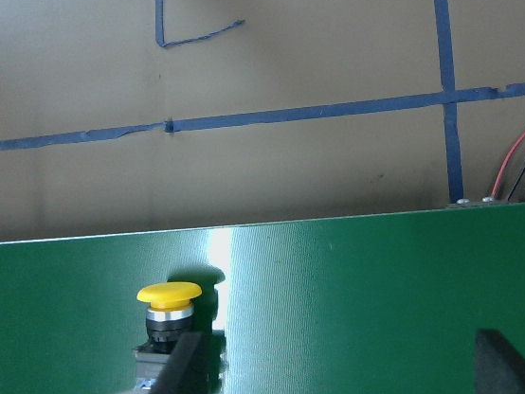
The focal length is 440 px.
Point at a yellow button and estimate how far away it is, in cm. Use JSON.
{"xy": [167, 295], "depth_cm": 28.5}
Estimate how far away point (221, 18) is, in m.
0.385
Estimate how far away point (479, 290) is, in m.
0.259
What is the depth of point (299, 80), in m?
0.365
